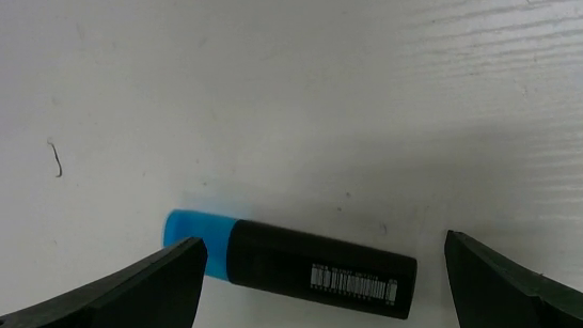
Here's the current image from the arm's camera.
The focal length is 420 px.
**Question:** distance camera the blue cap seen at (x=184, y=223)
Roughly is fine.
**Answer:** 17 centimetres

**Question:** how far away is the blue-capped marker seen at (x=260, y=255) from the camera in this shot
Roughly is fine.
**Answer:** 16 centimetres

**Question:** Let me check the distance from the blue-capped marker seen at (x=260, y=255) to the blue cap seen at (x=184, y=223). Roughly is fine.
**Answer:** 4 centimetres

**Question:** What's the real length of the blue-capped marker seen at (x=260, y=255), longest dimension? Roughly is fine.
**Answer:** 10 centimetres

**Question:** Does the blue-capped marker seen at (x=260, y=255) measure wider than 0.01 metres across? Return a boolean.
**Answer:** True

